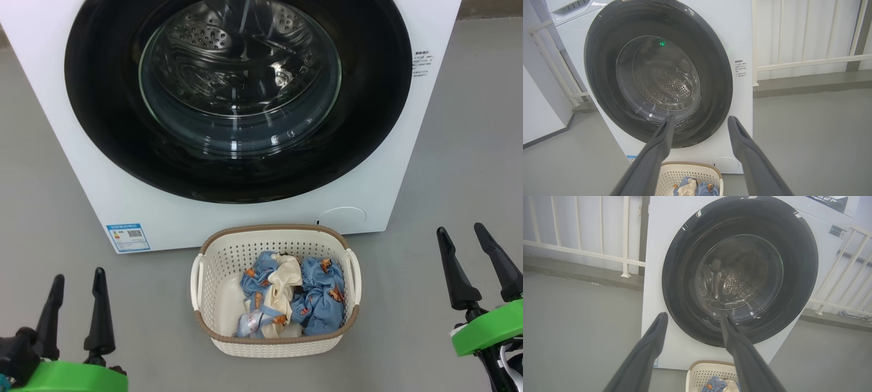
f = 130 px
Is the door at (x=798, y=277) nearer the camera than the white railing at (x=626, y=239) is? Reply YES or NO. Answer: YES.
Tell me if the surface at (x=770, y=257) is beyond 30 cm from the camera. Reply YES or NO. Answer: YES.
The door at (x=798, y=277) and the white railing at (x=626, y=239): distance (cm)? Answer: 102.4
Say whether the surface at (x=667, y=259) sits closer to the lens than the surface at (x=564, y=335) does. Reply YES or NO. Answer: YES.
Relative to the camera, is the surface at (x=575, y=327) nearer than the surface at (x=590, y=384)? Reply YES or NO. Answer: NO.
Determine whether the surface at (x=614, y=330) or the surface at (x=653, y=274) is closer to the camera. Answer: surface at (x=653, y=274)
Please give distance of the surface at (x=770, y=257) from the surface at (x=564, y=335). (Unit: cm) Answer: 92.0
